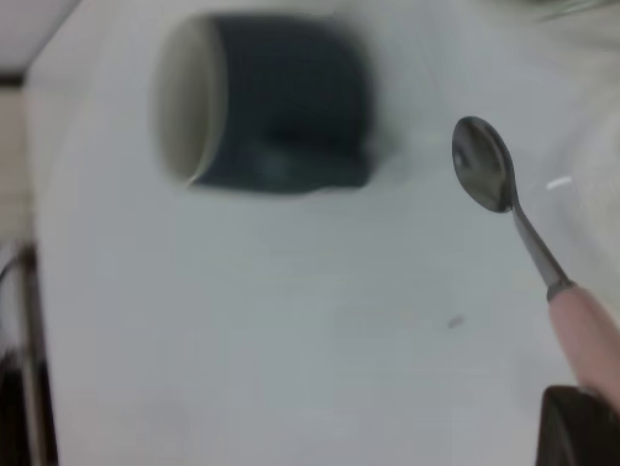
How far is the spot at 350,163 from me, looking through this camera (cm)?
about 35.2 cm
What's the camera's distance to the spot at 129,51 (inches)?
about 25.3 in
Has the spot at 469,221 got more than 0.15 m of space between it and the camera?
yes
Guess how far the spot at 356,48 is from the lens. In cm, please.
about 39.4 cm
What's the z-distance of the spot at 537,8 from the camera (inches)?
about 8.4 in
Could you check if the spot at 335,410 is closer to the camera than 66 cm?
yes
